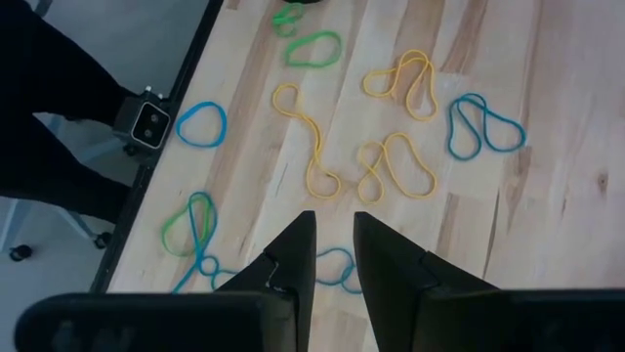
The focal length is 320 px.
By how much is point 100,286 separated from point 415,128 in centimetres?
37.9

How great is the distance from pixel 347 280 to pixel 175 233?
19.0 cm

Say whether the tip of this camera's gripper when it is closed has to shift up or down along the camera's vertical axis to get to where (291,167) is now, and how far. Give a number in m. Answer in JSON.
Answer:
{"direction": "up", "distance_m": 0.025}

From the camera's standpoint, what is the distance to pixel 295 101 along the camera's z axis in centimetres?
36.0

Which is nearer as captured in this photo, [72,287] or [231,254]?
[231,254]

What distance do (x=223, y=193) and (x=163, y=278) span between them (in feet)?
0.355

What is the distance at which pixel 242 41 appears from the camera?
1.289 ft

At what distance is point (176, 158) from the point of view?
367 millimetres

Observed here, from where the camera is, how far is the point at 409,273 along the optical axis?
0.213 feet

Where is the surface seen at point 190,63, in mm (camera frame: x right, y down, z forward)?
(-150, -139, 398)

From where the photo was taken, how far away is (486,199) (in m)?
0.300

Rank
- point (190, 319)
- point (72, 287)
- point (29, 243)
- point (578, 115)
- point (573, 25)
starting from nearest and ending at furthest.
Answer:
point (190, 319), point (578, 115), point (573, 25), point (72, 287), point (29, 243)

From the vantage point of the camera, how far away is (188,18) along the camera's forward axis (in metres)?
1.504

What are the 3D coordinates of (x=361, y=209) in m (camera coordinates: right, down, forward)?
(0.051, 0.035, 0.317)

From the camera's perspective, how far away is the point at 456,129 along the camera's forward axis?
1.053 feet

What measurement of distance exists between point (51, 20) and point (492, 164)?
7.270ft

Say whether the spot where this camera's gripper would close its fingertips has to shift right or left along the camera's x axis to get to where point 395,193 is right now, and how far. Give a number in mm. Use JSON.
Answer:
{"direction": "right", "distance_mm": 74}

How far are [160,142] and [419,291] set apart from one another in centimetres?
36.3

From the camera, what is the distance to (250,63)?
1.257ft

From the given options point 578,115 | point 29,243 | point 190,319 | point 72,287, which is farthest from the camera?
point 29,243

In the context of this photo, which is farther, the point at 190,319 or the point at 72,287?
the point at 72,287

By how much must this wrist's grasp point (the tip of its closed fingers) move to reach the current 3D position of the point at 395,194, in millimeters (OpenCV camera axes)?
(73, 1, 207)

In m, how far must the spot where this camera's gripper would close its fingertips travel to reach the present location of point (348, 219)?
0.212

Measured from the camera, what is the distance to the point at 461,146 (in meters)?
0.316

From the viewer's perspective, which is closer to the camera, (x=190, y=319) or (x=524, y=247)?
(x=190, y=319)

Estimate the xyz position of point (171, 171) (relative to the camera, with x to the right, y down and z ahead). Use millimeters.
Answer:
(-159, -3, 364)

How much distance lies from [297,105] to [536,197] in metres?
0.254
